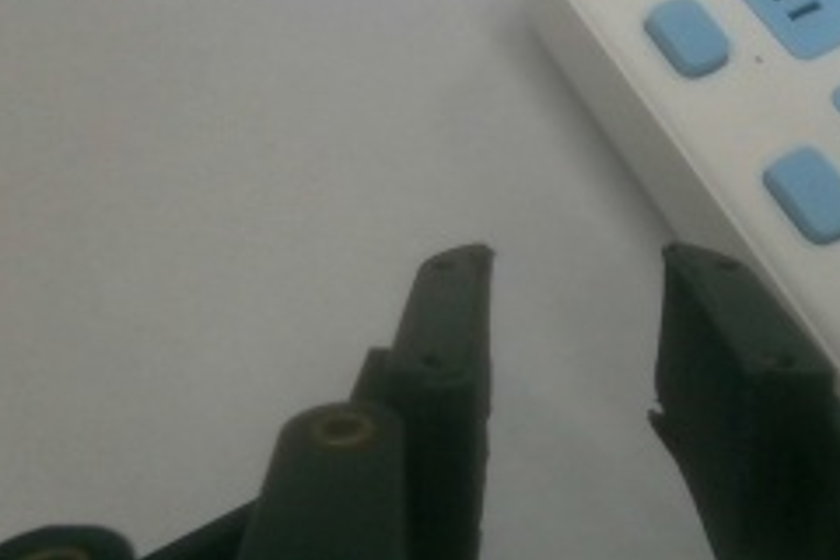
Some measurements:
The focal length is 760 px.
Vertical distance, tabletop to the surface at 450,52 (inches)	0.0
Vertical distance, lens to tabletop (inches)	6.1
